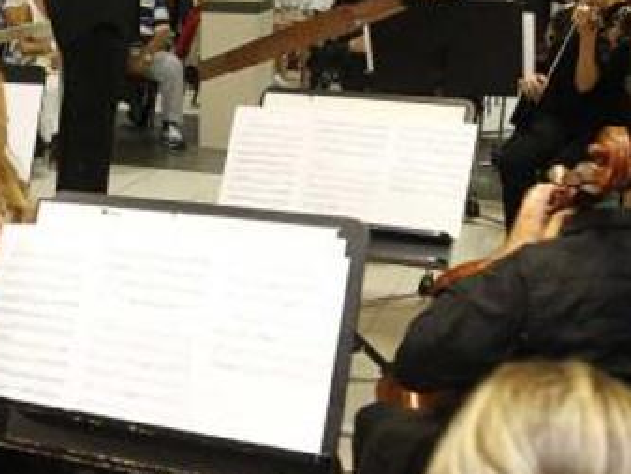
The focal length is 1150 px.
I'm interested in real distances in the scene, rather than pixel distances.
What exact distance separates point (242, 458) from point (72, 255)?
0.47m

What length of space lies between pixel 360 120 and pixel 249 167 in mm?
335

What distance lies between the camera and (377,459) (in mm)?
2144

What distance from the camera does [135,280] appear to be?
6.47 ft

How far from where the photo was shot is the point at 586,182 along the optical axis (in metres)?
2.37

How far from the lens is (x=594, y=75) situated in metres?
4.68

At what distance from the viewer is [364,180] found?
3241 mm

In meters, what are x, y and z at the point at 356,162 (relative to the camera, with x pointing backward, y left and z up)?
(-3.24, -0.11, 0.21)

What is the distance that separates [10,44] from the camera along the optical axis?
21.0 feet

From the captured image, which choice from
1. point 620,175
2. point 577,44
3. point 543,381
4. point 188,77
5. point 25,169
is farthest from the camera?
point 188,77

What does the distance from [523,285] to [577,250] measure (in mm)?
112

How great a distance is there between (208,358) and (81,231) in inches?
13.6

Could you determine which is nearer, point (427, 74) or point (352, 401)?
point (352, 401)

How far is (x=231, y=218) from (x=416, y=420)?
1.77 feet

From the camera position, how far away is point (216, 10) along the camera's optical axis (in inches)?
270

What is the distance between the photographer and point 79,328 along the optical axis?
1982 mm

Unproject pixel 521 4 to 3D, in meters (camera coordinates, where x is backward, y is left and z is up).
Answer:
(-4.82, -0.82, 0.93)

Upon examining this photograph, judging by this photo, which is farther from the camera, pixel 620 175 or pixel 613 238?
pixel 620 175

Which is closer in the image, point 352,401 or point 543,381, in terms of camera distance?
point 543,381

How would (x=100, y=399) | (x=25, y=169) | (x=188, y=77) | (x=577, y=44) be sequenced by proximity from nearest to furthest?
1. (x=100, y=399)
2. (x=25, y=169)
3. (x=577, y=44)
4. (x=188, y=77)

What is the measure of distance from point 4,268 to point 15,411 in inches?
10.2

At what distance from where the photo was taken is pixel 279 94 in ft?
11.1

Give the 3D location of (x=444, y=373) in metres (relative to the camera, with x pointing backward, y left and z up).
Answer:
(-1.98, -0.22, -0.23)
